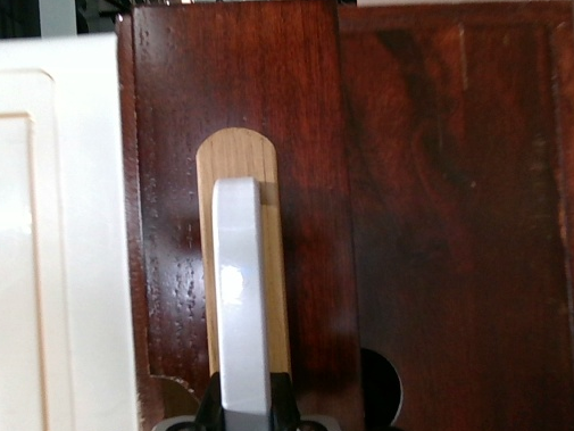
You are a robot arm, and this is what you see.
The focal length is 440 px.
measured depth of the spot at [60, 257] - 19.0 centimeters
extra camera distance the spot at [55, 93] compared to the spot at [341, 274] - 2.9 centimeters
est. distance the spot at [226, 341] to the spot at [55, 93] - 13.9 centimeters
